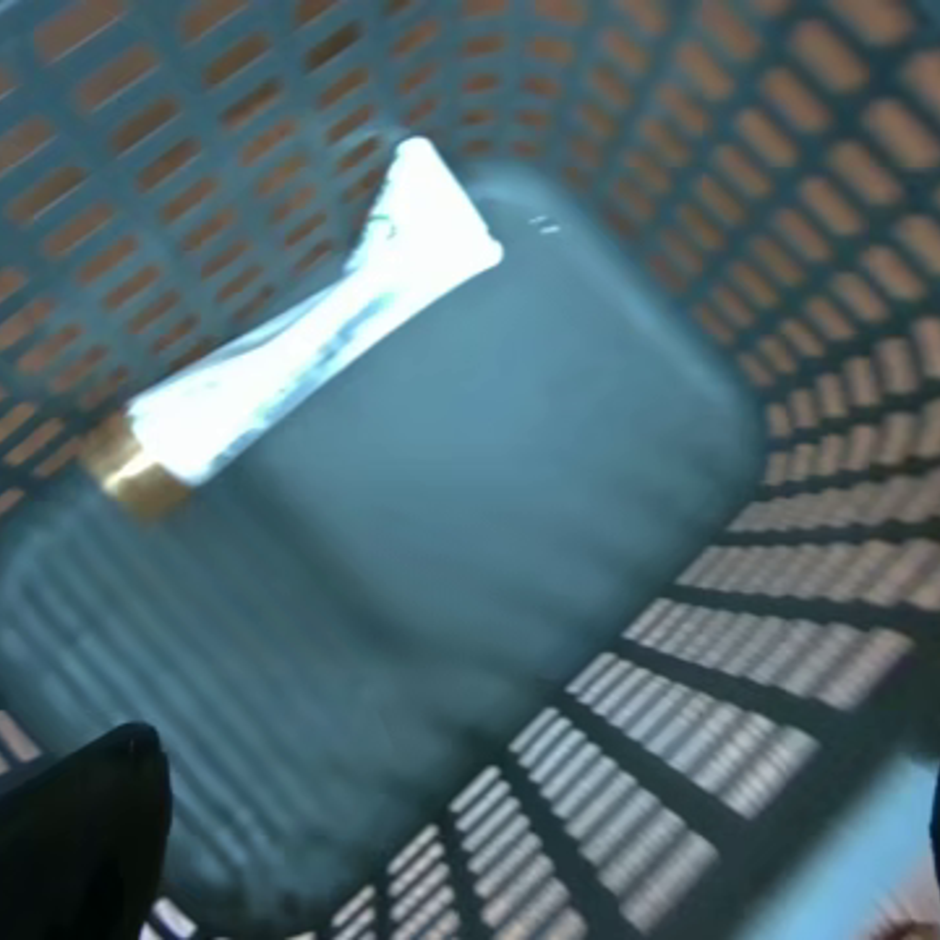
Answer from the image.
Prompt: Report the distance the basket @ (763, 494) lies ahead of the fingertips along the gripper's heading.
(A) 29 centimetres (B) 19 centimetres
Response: A

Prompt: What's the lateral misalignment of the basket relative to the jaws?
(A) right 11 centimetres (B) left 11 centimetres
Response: A

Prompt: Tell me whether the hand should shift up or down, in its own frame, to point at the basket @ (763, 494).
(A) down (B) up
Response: A

